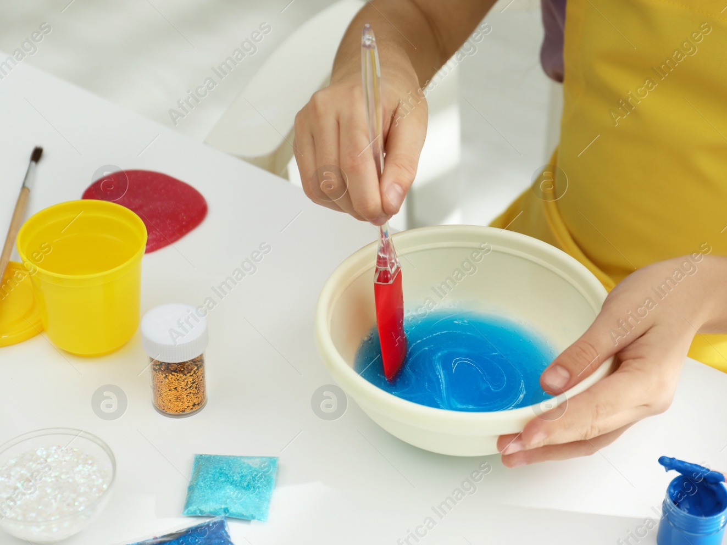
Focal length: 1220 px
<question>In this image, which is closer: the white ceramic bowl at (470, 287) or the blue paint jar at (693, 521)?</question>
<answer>blue paint jar</answer>
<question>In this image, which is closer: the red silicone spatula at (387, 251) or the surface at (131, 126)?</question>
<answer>red silicone spatula at (387, 251)</answer>
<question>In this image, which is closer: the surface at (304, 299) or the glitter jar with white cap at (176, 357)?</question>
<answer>glitter jar with white cap at (176, 357)</answer>
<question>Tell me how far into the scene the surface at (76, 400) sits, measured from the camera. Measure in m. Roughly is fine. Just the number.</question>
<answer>0.69</answer>
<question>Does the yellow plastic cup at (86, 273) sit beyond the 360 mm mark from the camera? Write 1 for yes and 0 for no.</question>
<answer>1</answer>
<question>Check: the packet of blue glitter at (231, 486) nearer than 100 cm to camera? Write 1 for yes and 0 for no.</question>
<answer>1</answer>
